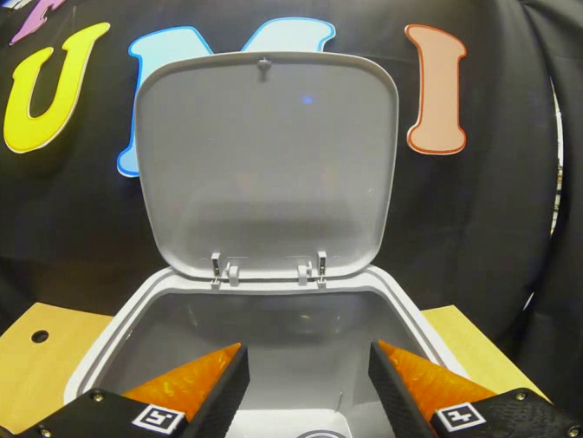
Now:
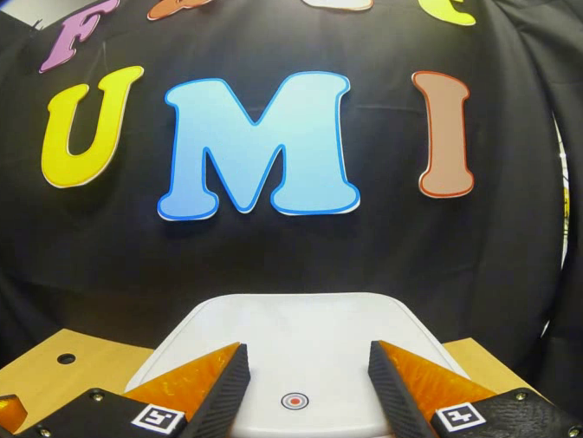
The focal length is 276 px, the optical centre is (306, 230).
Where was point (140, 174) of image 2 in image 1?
[101, 132]
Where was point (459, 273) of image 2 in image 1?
[444, 237]
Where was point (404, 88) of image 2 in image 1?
[396, 40]
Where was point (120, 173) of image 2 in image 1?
[80, 133]
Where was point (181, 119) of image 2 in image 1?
[144, 69]
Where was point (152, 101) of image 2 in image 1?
[116, 56]
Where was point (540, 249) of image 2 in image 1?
[530, 218]
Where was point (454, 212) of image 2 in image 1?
[443, 172]
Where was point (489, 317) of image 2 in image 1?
[472, 285]
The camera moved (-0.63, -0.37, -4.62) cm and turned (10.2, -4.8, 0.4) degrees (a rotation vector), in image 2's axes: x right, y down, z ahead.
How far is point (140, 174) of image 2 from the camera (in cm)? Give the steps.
Same point in image 1: (101, 132)
Lens distortion: too large to triangulate
Estimated depth ~ 45.4 cm
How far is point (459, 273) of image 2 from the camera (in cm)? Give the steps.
Same point in image 1: (444, 237)
Lens distortion: too large to triangulate
Estimated depth ~ 54.0 cm
